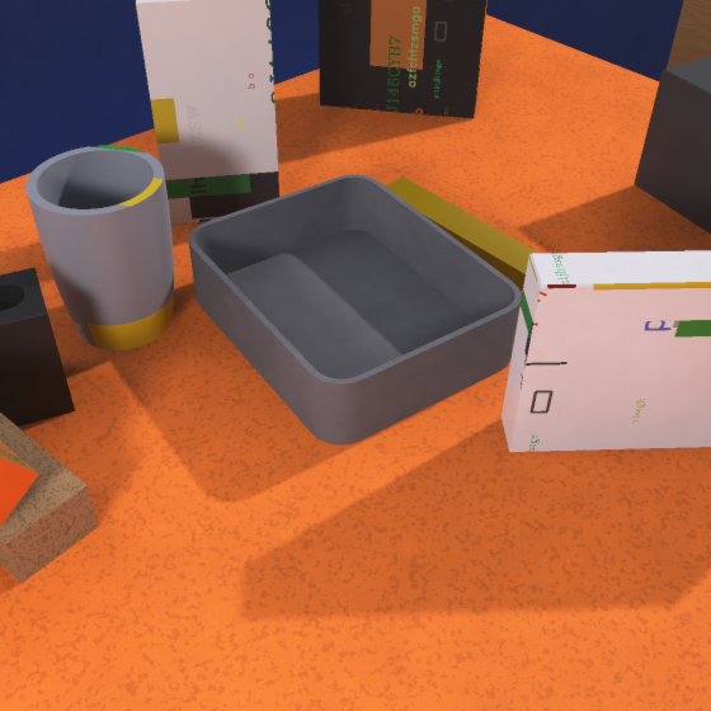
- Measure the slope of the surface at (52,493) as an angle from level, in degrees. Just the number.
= 0
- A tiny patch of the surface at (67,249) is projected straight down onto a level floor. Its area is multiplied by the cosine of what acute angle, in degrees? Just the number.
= 89
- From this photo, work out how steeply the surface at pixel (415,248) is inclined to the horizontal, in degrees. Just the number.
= 90
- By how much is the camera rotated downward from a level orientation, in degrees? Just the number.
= 42
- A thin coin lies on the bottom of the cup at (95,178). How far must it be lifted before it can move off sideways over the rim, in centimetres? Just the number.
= 7.7
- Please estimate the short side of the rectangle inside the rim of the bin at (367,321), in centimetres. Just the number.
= 10.3
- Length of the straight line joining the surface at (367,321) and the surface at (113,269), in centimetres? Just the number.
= 12.2
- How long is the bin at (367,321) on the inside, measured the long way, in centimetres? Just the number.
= 12.9
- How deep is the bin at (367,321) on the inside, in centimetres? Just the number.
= 3.3
